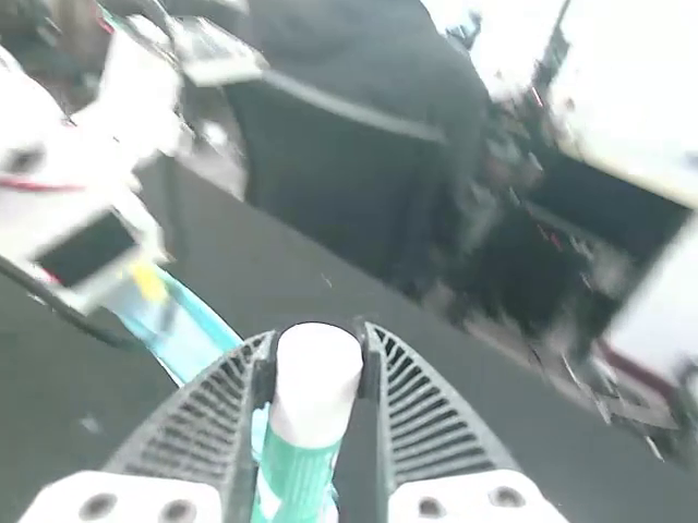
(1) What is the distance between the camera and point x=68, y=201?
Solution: 19.0 cm.
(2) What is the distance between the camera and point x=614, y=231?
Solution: 133.4 cm.
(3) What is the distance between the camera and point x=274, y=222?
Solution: 66.0 cm.
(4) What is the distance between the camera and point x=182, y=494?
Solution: 7.3 cm.
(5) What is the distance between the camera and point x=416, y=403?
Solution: 9.8 cm.
